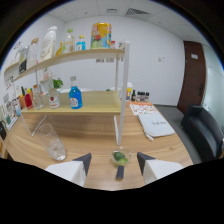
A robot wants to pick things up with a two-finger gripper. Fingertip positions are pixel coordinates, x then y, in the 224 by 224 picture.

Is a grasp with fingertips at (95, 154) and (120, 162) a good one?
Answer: No

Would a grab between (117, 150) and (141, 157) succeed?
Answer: No

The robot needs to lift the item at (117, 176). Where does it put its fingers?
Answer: [[106, 160], [130, 168]]

